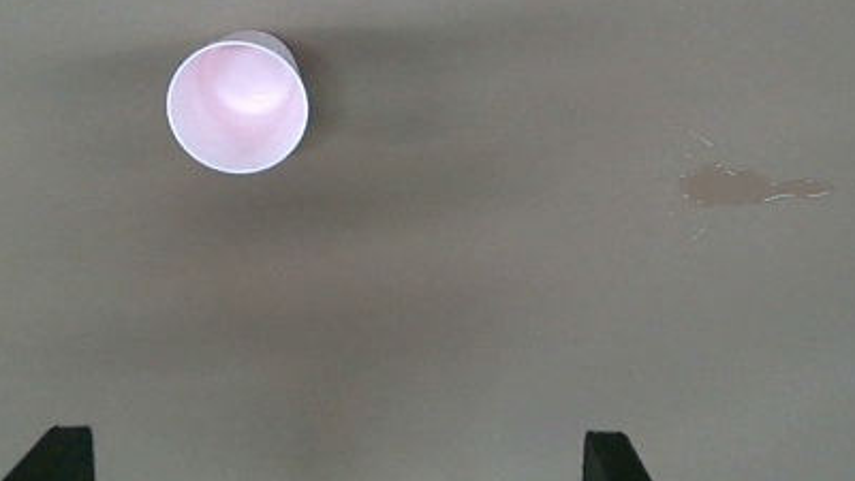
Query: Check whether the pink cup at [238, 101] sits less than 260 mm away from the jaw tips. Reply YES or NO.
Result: NO.
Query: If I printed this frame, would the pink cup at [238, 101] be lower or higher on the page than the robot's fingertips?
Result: Higher.
